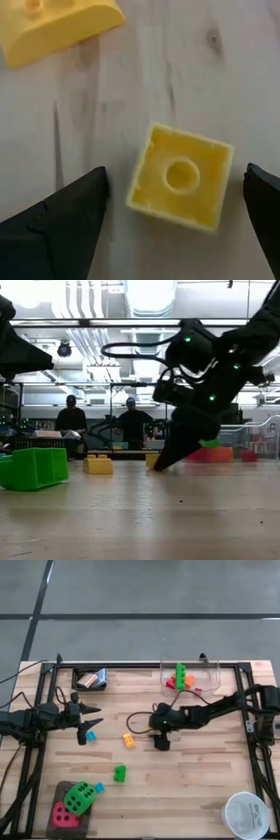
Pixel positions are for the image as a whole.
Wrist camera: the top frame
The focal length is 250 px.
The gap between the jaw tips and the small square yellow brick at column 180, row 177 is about 15mm.
